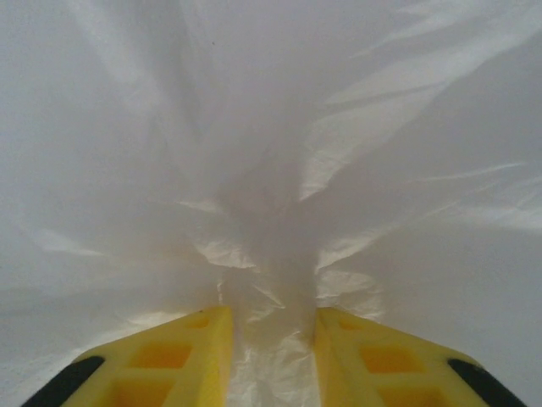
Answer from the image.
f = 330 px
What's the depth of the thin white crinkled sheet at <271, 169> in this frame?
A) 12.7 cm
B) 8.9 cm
B) 8.9 cm
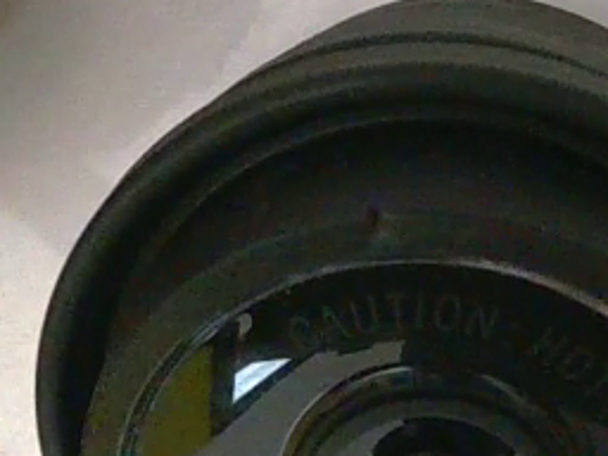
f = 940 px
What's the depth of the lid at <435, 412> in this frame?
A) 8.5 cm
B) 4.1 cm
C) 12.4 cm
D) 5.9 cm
A) 8.5 cm
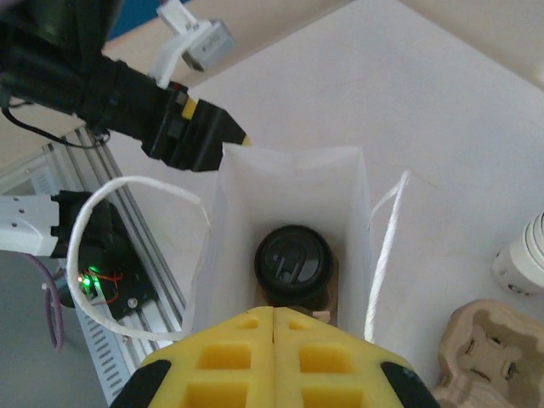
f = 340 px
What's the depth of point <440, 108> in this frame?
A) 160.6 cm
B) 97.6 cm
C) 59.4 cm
C) 59.4 cm
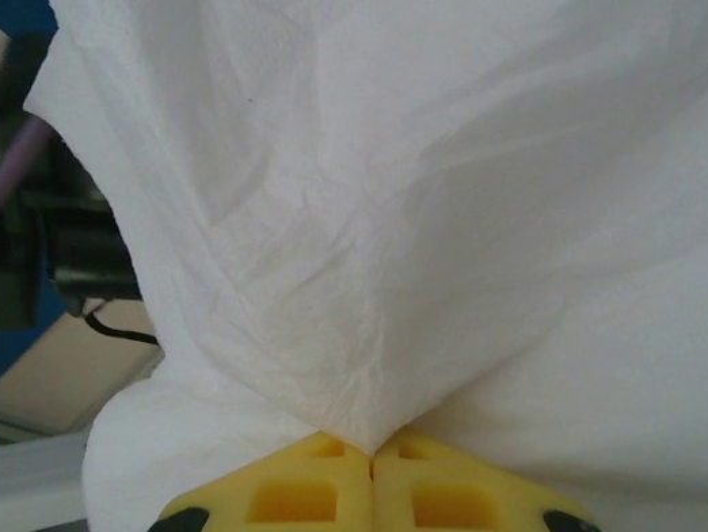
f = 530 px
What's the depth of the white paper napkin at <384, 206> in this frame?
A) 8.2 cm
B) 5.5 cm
A) 8.2 cm
